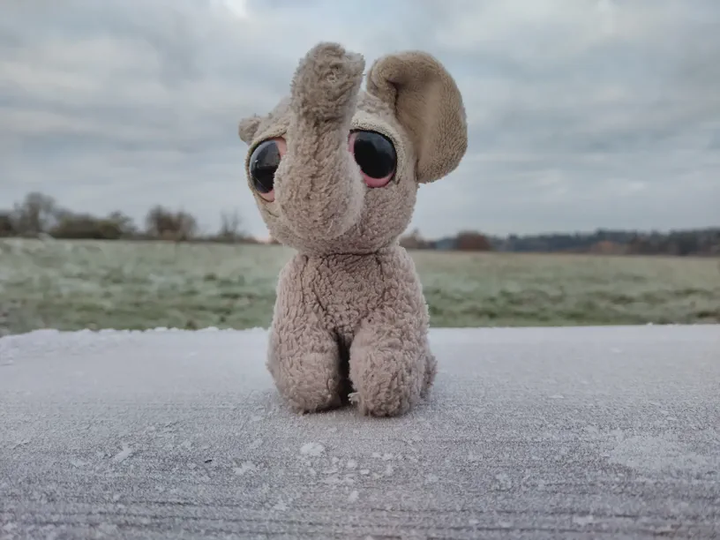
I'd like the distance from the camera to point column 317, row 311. 344 millimetres
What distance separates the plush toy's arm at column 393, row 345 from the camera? 330 millimetres
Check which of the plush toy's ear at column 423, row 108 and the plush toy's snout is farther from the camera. the plush toy's ear
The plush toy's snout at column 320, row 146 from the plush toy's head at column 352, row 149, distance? 33 millimetres
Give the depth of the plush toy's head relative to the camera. 308 millimetres
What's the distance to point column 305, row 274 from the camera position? 344 millimetres
